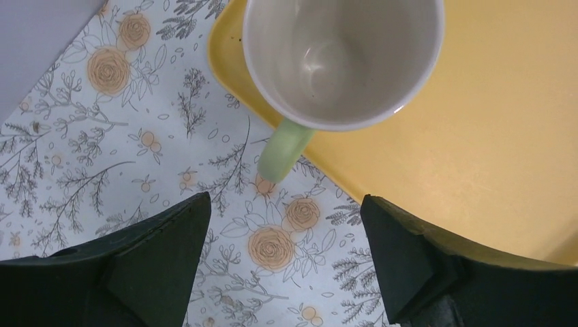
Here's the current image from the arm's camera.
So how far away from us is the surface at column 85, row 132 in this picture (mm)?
254mm
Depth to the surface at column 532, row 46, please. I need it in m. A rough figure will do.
0.20m
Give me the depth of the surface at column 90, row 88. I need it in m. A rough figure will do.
0.25m
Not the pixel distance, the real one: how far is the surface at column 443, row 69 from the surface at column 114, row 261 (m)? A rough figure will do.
0.22m
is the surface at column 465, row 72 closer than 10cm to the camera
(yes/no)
no
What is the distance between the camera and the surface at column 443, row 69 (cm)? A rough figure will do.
21cm
